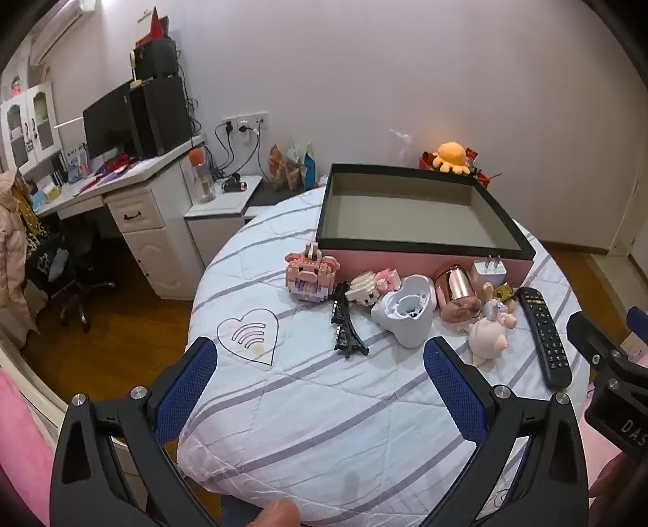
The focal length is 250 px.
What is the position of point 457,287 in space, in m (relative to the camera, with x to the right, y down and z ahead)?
(0.143, 0.021, 0.228)

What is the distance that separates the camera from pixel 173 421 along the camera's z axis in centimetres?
6.3

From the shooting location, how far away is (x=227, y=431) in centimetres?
16.4

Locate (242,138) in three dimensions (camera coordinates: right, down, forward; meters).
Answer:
(-0.394, -0.668, 1.136)

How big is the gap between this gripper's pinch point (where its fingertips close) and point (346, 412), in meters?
0.10

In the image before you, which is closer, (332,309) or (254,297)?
(332,309)

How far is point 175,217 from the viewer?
963 mm

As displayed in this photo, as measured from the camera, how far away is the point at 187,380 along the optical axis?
3.08 inches

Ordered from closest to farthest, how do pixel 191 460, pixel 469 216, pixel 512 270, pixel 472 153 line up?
pixel 191 460 < pixel 512 270 < pixel 469 216 < pixel 472 153

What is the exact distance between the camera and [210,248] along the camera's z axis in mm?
1155

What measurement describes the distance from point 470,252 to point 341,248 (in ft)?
0.48

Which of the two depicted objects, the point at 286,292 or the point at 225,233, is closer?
the point at 286,292

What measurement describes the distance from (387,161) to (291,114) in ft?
1.74

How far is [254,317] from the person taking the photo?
25.2cm

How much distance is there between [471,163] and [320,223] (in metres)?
1.23

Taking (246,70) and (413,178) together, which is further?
(246,70)

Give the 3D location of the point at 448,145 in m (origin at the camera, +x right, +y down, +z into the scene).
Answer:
(0.609, -0.568, 0.955)

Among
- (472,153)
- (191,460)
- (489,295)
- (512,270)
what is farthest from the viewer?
(472,153)

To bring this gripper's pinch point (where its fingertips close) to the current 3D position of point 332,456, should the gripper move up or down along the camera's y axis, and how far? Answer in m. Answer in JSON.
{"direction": "down", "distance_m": 0.108}

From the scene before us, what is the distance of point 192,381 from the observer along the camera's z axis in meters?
0.08

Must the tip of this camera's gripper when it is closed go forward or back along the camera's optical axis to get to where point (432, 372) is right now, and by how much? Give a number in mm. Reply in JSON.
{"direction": "back", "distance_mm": 35}

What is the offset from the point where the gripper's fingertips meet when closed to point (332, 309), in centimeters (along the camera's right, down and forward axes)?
(1.5, 0.9, 12.0)

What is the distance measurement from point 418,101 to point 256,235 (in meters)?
1.12

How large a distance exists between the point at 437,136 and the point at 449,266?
113.9 cm

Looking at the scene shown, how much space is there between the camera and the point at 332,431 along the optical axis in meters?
0.16

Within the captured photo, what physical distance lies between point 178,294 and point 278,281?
3.727 feet

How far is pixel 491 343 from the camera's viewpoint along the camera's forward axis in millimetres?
180
